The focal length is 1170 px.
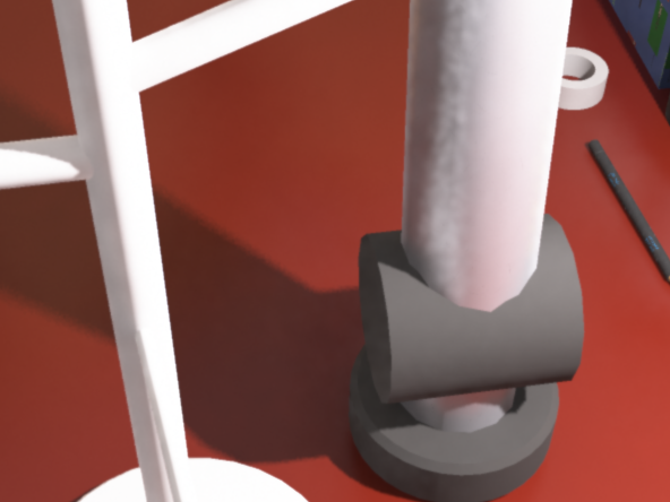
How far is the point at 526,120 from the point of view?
48.4 centimetres

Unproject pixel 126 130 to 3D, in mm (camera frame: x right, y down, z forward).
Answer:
(-63, -36, 350)

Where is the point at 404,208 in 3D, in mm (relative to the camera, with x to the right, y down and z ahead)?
(32, -20, 543)

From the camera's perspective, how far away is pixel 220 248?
0.748 meters

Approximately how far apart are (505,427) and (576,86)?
12.65 inches

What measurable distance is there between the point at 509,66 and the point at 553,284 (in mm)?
128

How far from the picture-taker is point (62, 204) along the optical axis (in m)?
0.775

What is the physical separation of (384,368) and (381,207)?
22.7 cm

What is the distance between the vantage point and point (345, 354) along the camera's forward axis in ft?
2.255

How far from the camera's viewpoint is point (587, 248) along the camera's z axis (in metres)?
0.752

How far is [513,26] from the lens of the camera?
1.486 ft

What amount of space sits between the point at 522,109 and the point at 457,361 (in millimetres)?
132

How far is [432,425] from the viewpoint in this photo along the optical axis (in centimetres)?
60.8

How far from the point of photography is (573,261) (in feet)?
1.821

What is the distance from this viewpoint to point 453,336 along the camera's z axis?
54.4cm

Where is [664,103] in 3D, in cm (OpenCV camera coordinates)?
(23.9, -10.7, 85.7)

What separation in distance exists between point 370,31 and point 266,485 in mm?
432
